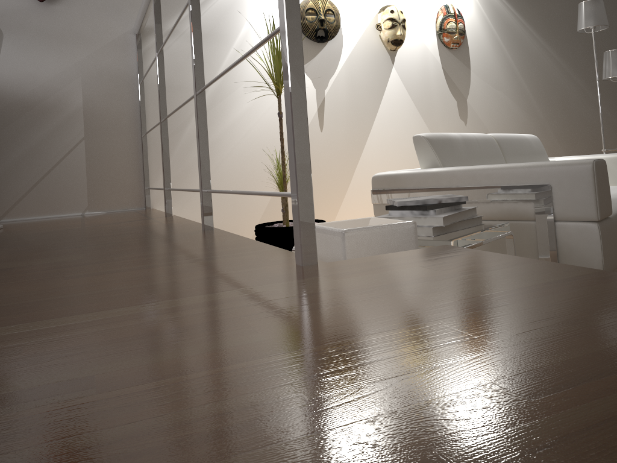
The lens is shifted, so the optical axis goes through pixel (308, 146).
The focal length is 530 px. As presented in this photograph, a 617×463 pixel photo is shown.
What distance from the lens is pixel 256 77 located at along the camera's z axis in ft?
10.8

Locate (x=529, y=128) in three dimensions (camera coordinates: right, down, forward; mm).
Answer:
(1745, -149, 4170)

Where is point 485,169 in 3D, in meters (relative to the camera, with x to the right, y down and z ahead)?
(0.66, 0.08, 1.97)

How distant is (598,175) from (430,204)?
0.62 m

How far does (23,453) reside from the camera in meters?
0.32

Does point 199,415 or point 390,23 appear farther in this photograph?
point 390,23

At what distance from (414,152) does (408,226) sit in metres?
2.61

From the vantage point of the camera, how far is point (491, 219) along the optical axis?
196cm

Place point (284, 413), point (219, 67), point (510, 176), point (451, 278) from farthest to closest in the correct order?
point (219, 67), point (510, 176), point (451, 278), point (284, 413)

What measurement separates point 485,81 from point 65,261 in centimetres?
353

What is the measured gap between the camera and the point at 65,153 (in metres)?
2.84

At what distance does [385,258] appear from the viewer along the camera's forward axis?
89 cm

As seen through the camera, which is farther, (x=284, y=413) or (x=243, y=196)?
(x=243, y=196)

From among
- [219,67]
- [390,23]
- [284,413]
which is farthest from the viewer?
[390,23]

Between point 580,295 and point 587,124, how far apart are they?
4373 mm

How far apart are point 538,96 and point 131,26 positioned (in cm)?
312

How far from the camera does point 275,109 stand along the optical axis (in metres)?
3.33

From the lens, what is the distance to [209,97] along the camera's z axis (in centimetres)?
317

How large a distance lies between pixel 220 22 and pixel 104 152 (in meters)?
1.03

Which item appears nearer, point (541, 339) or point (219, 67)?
point (541, 339)

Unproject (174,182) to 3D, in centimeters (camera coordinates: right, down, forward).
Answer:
(-78, 21, 305)

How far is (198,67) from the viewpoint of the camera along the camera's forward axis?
5.23ft

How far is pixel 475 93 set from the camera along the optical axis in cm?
398
